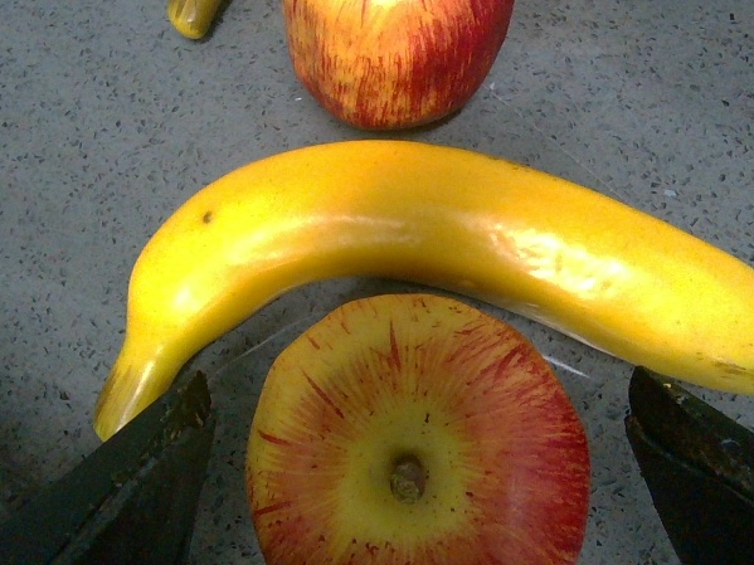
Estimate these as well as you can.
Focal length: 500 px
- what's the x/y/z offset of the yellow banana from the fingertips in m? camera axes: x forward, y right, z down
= (0.029, 0.011, -0.031)
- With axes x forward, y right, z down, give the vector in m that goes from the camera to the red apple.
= (0.090, 0.010, 0.032)
